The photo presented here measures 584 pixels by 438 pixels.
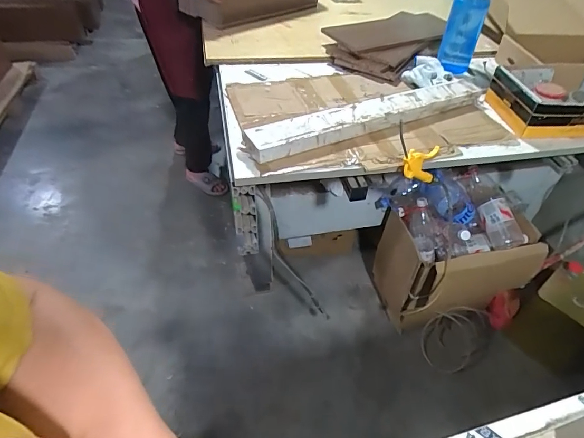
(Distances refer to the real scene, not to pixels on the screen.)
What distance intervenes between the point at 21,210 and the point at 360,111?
2139 mm

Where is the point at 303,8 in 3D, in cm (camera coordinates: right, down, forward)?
(4.8, -87.4, 155.5)

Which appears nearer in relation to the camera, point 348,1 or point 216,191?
point 348,1

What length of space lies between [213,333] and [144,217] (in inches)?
34.93

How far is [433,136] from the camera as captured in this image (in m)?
0.95

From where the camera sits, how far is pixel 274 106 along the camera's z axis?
39.54 inches

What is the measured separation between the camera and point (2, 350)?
25.3 cm

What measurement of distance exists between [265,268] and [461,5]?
3.707 feet

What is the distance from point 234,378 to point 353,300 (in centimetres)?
57.3

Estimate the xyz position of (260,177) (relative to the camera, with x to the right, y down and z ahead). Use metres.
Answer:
(-0.063, -0.085, 0.777)

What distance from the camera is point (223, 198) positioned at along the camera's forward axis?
2115 millimetres

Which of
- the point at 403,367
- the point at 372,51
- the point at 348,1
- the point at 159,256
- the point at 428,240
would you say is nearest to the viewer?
the point at 372,51

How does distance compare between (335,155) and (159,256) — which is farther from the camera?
(159,256)

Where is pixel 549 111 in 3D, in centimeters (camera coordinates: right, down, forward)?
(60.4, -25.1, 84.6)

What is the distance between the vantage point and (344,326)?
151.6 centimetres

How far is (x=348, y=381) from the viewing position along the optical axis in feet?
4.61

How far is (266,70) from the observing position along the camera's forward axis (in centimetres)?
121.7

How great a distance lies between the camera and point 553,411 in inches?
17.63

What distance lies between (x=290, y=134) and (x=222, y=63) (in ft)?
1.71

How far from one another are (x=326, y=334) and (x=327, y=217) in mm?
475

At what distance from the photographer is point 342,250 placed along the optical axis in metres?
1.78

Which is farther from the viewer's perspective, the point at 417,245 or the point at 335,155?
the point at 417,245

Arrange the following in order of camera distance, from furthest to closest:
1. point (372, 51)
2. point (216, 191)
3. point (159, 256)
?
point (216, 191) → point (159, 256) → point (372, 51)
